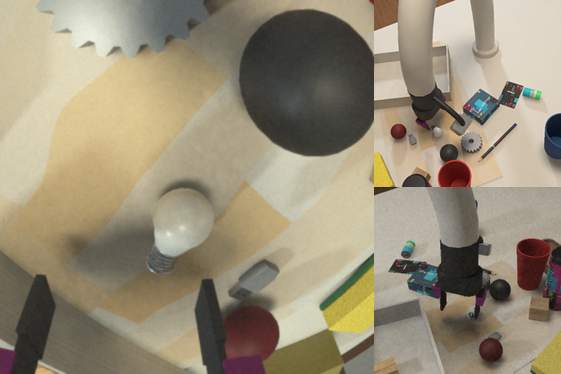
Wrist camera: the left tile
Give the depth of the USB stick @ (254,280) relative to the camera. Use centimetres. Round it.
Around 15 centimetres.
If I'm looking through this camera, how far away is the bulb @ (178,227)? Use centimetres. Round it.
Looks like 10 centimetres.
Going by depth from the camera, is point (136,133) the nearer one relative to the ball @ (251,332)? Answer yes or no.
Yes.
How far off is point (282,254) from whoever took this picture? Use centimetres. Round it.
Depth: 15 centimetres.
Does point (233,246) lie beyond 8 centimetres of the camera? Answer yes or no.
Yes.
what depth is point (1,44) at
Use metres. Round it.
0.08 metres from the camera.
